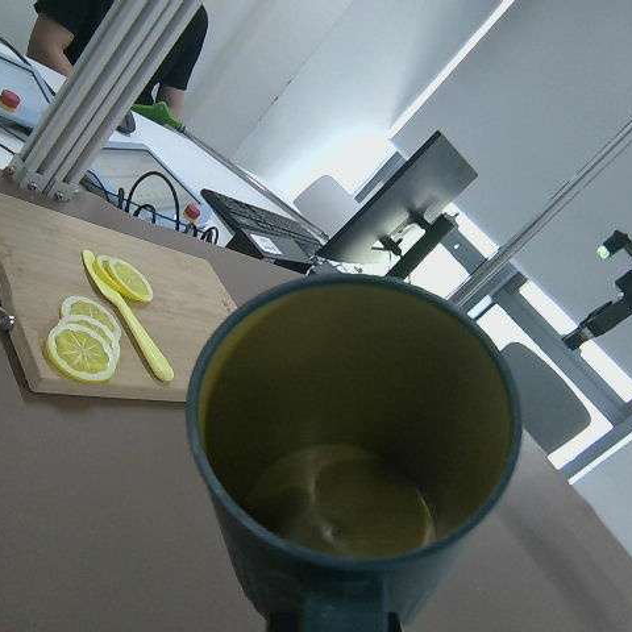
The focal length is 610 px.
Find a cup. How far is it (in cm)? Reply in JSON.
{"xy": [356, 420], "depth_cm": 20.5}
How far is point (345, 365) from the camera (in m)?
0.187
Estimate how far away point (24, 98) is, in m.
1.025
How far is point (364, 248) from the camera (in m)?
1.323
